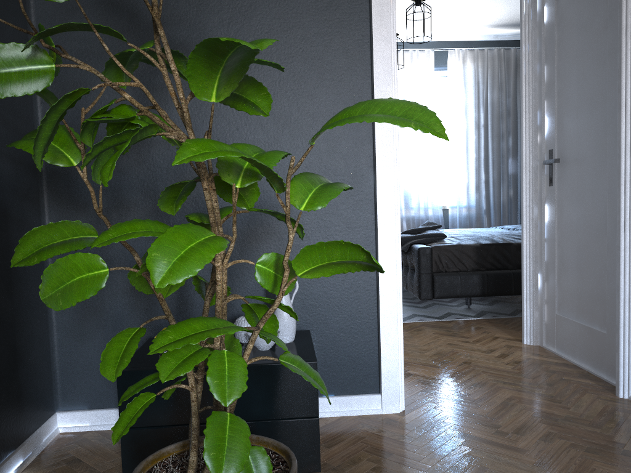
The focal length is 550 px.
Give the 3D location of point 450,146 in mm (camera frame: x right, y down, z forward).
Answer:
(1700, -1242, 6897)

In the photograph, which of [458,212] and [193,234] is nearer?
[193,234]

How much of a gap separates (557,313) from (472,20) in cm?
449

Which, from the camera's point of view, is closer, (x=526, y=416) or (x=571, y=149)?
(x=526, y=416)

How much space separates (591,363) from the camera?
110 inches

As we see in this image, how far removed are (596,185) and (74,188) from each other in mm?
2424

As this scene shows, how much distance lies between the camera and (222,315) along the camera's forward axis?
46.9 inches

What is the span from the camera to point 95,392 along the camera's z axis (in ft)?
7.51

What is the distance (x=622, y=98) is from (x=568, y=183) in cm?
70

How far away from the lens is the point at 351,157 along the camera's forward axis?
2.29 m

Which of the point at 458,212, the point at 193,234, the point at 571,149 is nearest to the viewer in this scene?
the point at 193,234

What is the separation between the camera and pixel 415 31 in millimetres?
6763

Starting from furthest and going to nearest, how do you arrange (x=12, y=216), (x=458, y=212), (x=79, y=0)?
(x=458, y=212) > (x=79, y=0) > (x=12, y=216)

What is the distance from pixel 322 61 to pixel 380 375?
4.41ft

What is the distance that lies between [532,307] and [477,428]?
141 centimetres

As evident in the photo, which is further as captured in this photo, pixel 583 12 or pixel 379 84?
pixel 583 12

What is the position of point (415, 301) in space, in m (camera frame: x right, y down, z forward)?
(0.90, 0.51, 4.93)

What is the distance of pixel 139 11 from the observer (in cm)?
219

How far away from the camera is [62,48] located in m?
1.24

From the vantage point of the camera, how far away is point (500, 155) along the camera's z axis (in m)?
6.90

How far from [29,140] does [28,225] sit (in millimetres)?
806

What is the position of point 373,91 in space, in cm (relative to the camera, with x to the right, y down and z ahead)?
(24, -64, 226)

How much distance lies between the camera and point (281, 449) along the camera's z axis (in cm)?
136
